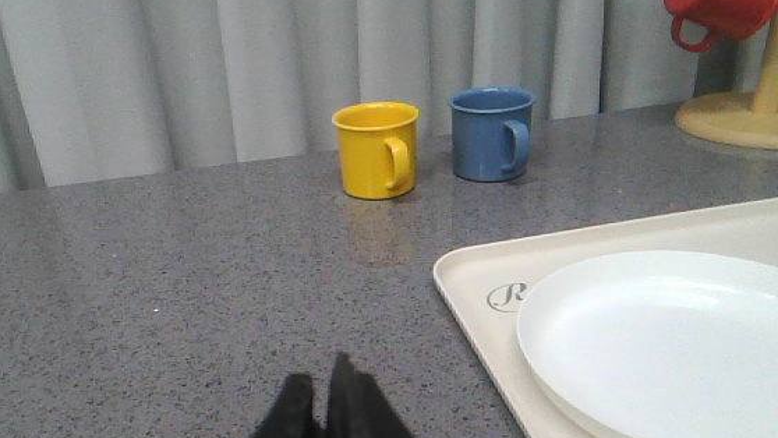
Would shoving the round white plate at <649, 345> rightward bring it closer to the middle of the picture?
No
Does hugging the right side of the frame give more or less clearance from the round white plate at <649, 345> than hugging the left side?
Less
